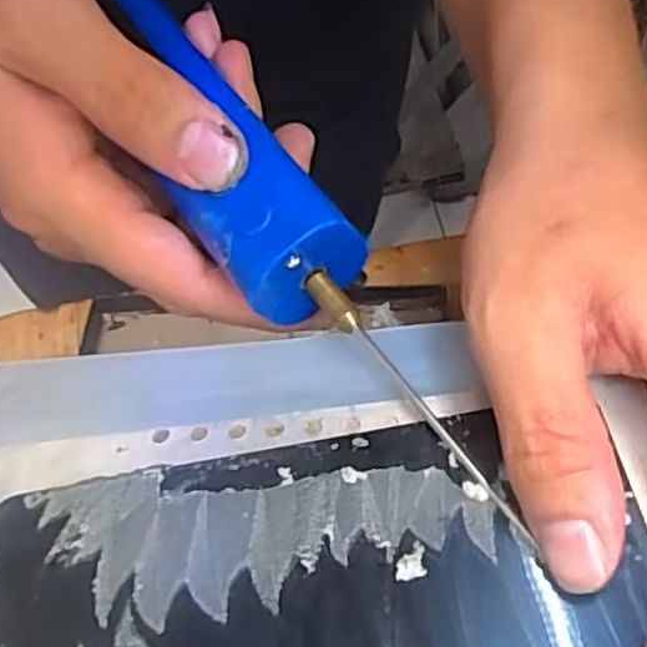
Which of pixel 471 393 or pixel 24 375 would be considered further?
pixel 24 375

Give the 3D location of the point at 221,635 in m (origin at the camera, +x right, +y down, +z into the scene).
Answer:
(-0.023, 0.071, 0.175)

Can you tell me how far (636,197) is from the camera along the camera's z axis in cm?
18.8

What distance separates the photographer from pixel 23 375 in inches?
9.12

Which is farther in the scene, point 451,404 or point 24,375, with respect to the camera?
point 24,375

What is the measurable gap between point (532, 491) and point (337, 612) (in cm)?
5.2

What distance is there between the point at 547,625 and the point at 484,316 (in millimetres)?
72

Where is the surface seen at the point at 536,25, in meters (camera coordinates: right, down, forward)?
(0.060, -0.081, 0.225)

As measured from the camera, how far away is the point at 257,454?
0.659ft

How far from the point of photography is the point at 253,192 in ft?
0.72

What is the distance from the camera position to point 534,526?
175 millimetres

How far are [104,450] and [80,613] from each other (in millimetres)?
43

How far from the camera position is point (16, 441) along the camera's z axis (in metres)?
0.21

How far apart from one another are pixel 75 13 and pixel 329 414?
0.12 metres

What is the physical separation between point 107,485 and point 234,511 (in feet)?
0.11

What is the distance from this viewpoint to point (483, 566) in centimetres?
17.8

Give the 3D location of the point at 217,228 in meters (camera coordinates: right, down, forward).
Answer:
(-0.028, -0.024, 0.221)

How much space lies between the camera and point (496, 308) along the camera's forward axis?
18.3 centimetres

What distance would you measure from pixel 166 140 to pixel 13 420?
0.09m

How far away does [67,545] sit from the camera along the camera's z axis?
0.624 ft
